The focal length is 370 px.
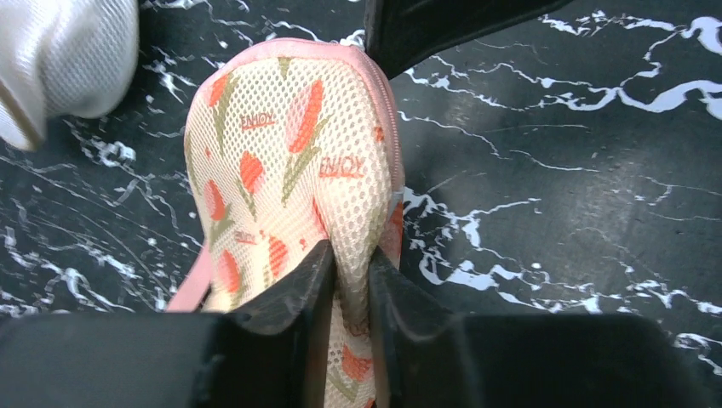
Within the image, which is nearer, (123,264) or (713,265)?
(713,265)

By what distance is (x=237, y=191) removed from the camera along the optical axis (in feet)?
0.598

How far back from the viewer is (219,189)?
19.4 centimetres

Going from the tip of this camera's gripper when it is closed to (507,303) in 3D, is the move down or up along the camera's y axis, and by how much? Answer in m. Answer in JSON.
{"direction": "down", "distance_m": 0.044}

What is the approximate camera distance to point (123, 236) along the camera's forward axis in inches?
13.30

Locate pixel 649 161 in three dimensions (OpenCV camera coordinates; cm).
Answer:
(18.1, -2.9, 22.3)

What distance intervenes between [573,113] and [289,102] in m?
0.191

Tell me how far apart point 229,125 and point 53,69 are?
0.720 ft

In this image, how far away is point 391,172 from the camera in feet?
0.407

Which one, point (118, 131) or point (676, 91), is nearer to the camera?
point (676, 91)

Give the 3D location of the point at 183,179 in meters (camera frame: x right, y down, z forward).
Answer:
(-0.151, -0.025, 0.325)

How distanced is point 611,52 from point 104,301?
0.451m

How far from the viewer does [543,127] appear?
9.57 inches

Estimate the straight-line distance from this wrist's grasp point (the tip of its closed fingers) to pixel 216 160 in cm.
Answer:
8.8

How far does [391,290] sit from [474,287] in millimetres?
167

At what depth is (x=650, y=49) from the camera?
23.0cm

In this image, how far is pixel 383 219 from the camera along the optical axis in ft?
0.407

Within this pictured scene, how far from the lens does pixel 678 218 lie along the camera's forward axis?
216mm

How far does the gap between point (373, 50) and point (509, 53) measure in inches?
6.36

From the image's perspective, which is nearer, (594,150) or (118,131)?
(594,150)

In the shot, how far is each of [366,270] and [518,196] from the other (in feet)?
0.529

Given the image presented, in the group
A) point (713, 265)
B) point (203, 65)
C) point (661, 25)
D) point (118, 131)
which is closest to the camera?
point (713, 265)

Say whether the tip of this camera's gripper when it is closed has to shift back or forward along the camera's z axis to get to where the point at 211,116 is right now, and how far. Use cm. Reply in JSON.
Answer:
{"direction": "forward", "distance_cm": 3.2}

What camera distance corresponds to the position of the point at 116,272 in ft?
1.102

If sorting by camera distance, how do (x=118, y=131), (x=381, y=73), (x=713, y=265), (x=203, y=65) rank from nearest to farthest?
1. (x=381, y=73)
2. (x=713, y=265)
3. (x=203, y=65)
4. (x=118, y=131)

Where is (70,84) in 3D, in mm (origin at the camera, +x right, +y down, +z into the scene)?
(-233, -101, 298)

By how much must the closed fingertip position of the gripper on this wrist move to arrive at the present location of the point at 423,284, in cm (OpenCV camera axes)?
(5.0, 3.4, 10.6)
